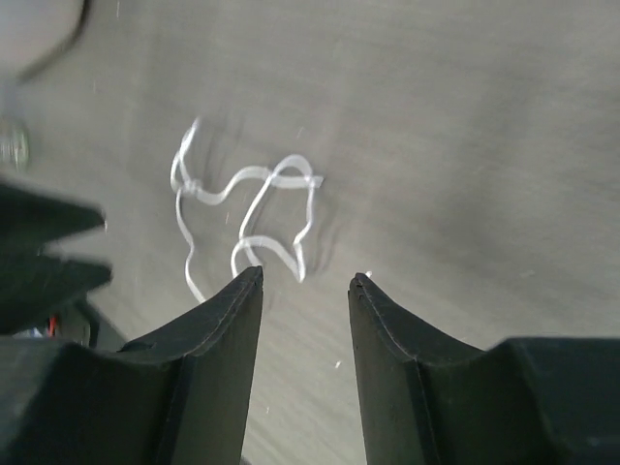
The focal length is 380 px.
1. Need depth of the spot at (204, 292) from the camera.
30.1 cm
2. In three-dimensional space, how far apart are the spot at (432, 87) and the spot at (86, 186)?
34.6 cm
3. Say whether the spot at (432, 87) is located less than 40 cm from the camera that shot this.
yes
